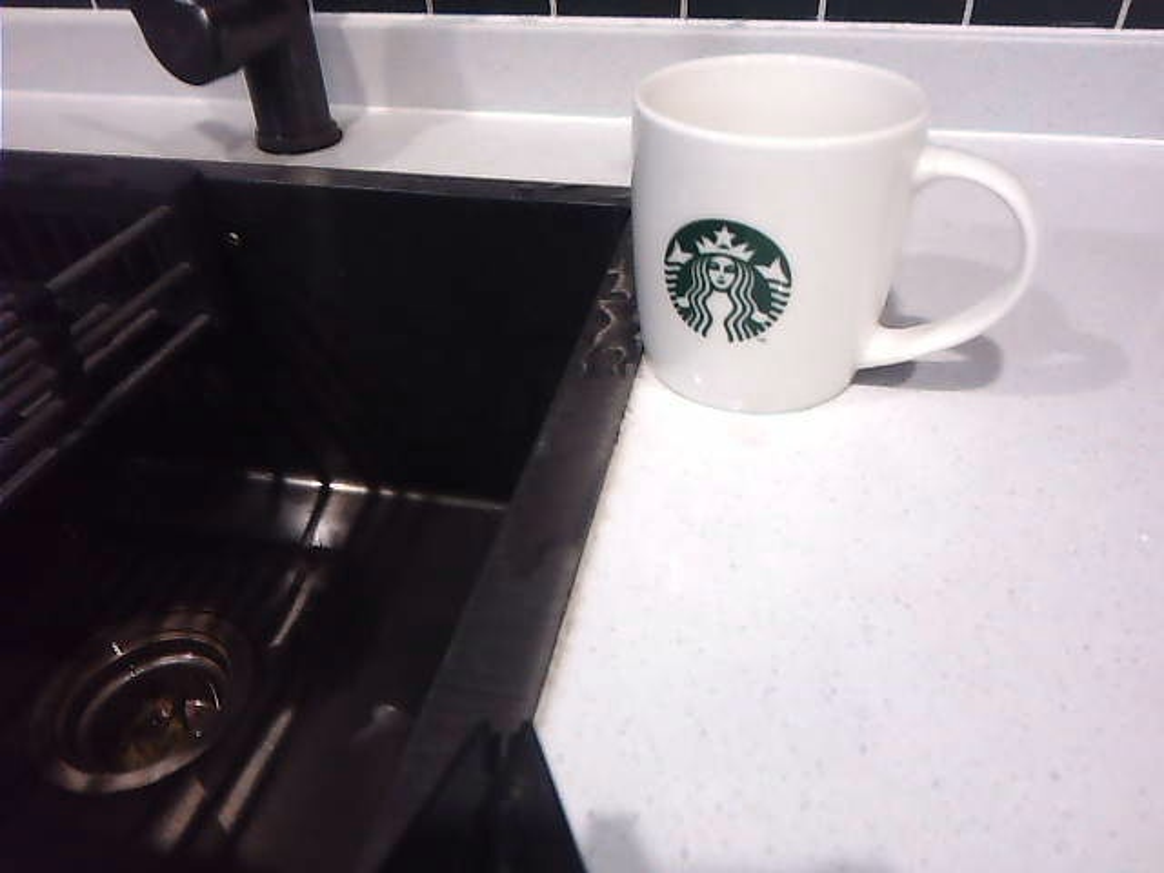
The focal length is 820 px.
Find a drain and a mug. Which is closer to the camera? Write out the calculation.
Drain: pixel (137, 699), depth ≈ 45.1 cm
Mug: pixel (773, 239), depth ≈ 23.0 cm
Comparison: 23.0 < 45.1
Answer: mug
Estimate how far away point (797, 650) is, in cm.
19.9
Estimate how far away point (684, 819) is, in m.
0.167
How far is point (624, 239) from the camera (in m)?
0.371
